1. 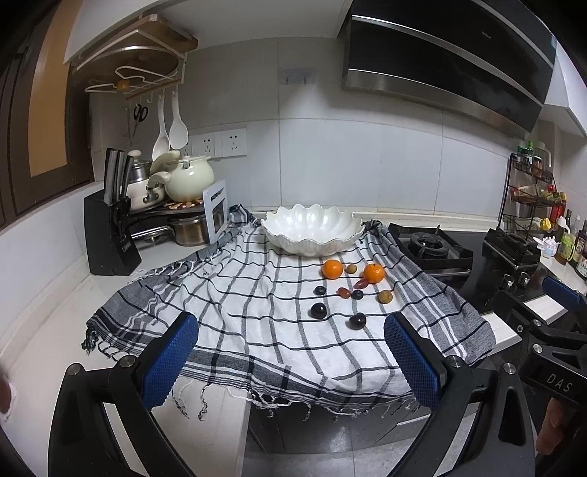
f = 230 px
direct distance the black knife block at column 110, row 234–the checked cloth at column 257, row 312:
42.4cm.
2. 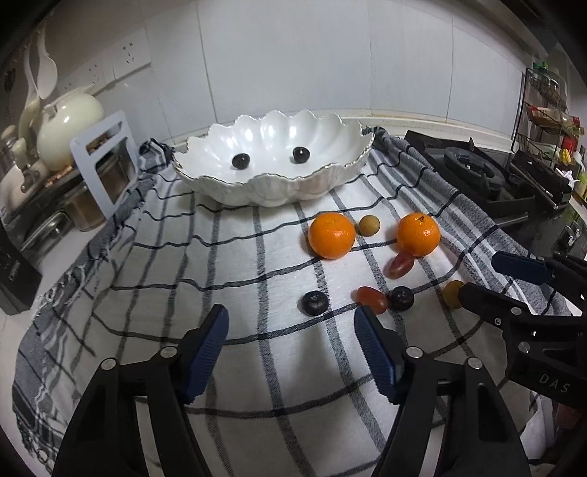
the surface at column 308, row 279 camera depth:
20.2cm.
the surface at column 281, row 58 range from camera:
31.9cm.
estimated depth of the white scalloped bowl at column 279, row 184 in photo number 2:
20.5cm.
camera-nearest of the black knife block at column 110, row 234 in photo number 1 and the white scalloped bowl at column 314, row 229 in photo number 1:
The black knife block.
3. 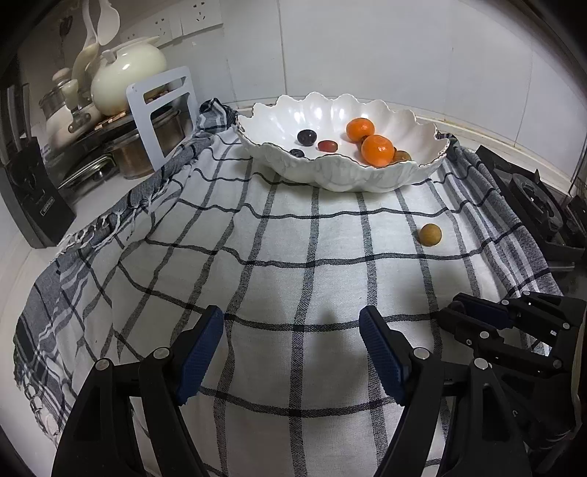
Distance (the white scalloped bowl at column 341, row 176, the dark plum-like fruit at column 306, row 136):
15.4cm.
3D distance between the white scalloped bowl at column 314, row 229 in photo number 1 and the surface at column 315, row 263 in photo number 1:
19.4cm.
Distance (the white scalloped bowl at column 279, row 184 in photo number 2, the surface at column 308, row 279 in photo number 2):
9.3cm.
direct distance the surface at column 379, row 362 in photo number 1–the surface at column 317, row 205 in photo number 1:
55.4cm.
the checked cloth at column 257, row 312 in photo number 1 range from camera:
39.4cm.
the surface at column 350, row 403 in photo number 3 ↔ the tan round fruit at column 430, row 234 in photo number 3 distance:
16.5cm.
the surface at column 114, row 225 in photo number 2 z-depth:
26.5cm.
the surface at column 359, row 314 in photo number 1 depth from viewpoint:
35.4cm.
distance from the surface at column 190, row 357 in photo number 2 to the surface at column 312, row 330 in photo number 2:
11.7cm.
